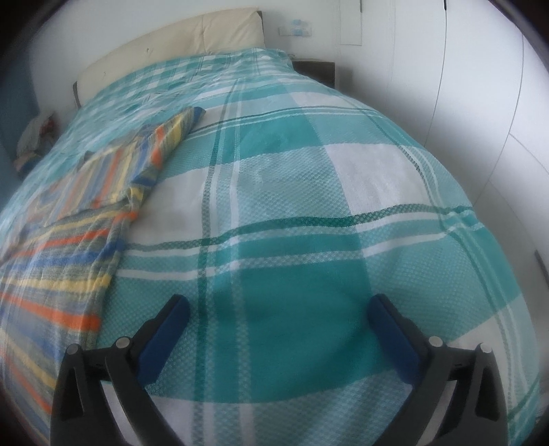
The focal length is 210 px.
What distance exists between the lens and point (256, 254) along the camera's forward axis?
0.104 meters

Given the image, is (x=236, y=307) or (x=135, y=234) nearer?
(x=236, y=307)

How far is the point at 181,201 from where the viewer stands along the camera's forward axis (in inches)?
5.56

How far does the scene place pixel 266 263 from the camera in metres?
0.100

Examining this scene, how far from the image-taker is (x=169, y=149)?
0.193 meters

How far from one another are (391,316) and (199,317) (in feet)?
0.280

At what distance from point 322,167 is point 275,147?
0.048m

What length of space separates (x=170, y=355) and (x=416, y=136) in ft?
3.772

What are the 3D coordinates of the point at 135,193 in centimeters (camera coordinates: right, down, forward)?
(-11.8, -3.6, 14.4)

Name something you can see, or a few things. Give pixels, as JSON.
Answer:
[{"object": "sweater", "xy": [69, 240]}]

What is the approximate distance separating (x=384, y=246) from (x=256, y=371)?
87mm

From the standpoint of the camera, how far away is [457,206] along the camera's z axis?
12.3 cm

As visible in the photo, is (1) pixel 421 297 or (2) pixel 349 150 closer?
(1) pixel 421 297

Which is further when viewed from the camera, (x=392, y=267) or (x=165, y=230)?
(x=165, y=230)

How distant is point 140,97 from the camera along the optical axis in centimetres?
76.1

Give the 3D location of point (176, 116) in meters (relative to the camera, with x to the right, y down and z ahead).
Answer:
(-0.135, -0.161, 0.226)

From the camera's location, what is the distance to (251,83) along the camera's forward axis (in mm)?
358

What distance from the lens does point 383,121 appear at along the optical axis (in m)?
0.193
